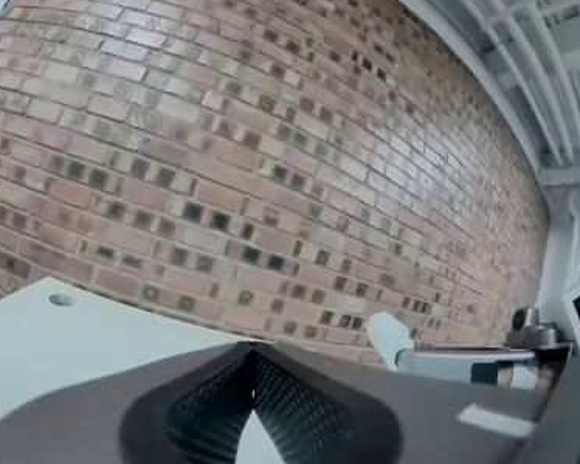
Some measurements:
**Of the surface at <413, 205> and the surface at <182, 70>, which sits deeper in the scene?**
surface at <413, 205>

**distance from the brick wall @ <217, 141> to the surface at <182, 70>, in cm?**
22.8

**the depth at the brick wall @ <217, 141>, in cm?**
56.1

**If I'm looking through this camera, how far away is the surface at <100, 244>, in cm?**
45.7

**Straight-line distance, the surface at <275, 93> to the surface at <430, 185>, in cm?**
71.4

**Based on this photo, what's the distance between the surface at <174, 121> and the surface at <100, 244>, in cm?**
36.5

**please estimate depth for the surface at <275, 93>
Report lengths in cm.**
61.7

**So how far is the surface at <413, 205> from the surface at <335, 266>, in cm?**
41.2

